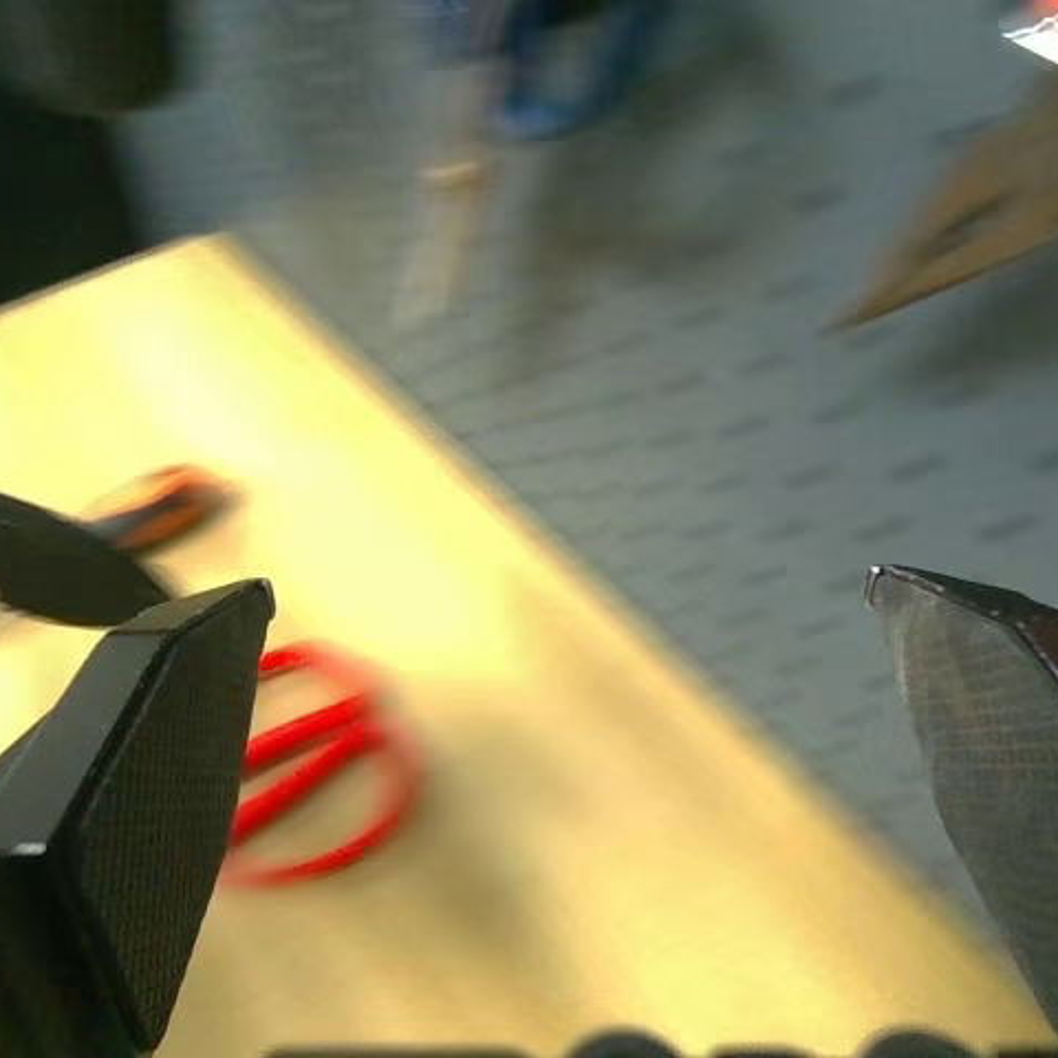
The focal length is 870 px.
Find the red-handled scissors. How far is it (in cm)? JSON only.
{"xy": [344, 728], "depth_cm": 33.2}
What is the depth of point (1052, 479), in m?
0.186
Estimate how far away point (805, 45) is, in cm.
17.8
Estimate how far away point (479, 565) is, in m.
0.384
